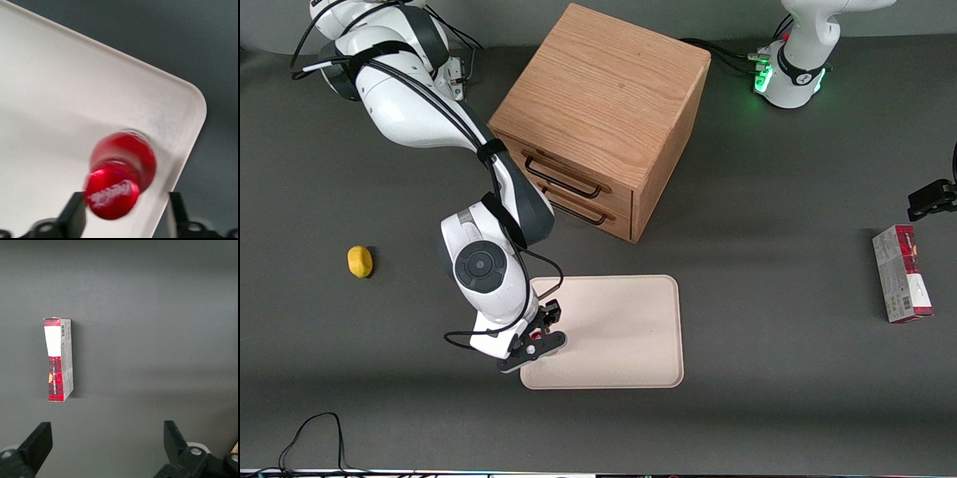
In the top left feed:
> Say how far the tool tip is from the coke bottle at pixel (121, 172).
The Euclidean distance from the gripper fingertips to the coke bottle at pixel (121, 172) is 0.9 inches.
